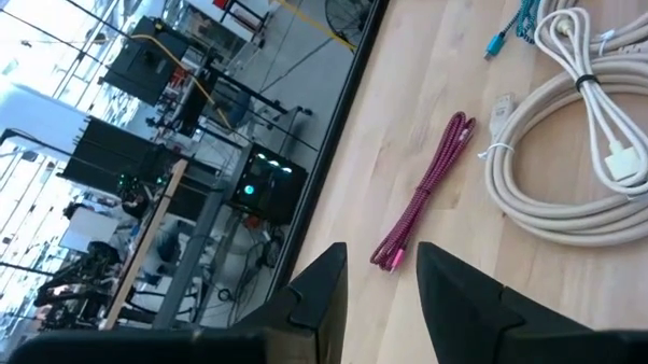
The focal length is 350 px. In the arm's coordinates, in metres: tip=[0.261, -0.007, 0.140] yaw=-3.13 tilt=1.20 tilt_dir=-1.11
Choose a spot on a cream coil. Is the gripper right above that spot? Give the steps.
Cream coil: pixel (582, 157)
Spot straight below the gripper: (581, 341)
Error right in the image ≈ 0.043 m
Error up in the image ≈ 0.111 m
Image right, in the arm's axes = (cos(yaw), sin(yaw)) = (cos(-3.13), sin(-3.13)) = (-1.000, -0.012)
Image up, in the arm's axes = (-sin(yaw), cos(yaw)) = (0.012, -1.000)
Move = error right × image right + error up × image up = 0.043 × (-1.000, -0.012) + 0.111 × (0.012, -1.000) = (-0.042, -0.112) m
Goal = tip + move = (0.261, -0.007) + (-0.042, -0.112) = (0.219, -0.119) m
Length of the move = √((-0.042)² + (-0.112)²) = 0.120 m
Lined up (within 0.02 m)? 0.120 ≥ 0.02, so no
